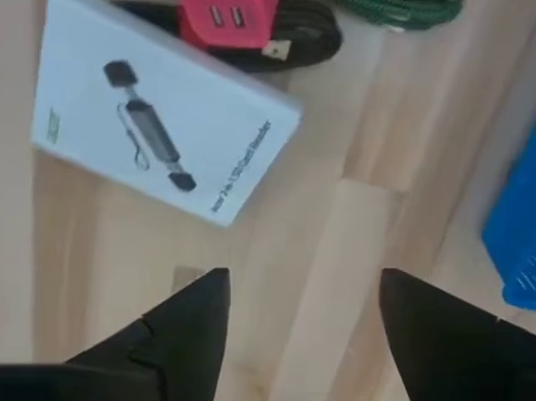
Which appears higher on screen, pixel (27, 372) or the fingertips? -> the fingertips
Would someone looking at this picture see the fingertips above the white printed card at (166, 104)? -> no
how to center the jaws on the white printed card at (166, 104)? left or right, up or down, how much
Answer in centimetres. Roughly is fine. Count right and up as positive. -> (-6, 4)
